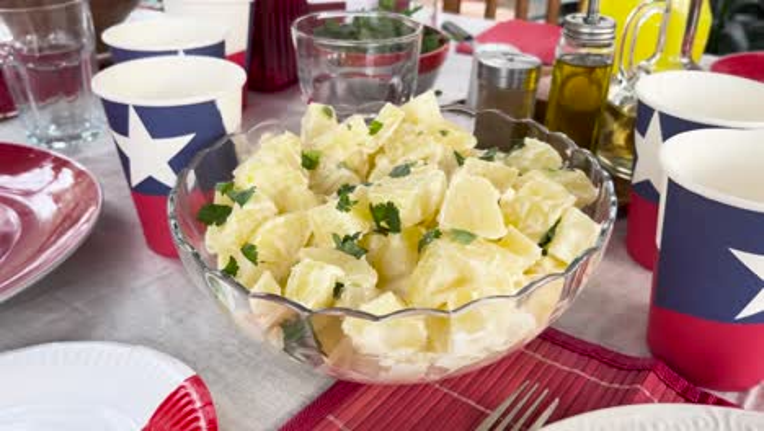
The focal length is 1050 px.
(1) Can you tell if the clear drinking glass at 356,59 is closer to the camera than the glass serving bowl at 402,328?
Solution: no
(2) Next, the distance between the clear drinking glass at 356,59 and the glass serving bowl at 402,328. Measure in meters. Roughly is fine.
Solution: 0.32
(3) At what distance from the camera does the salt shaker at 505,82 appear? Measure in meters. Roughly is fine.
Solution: 0.71
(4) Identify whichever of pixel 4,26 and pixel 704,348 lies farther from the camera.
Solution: pixel 4,26
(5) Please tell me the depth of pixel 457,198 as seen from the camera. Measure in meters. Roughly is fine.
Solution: 0.54
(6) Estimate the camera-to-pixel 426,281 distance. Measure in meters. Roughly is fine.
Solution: 0.51
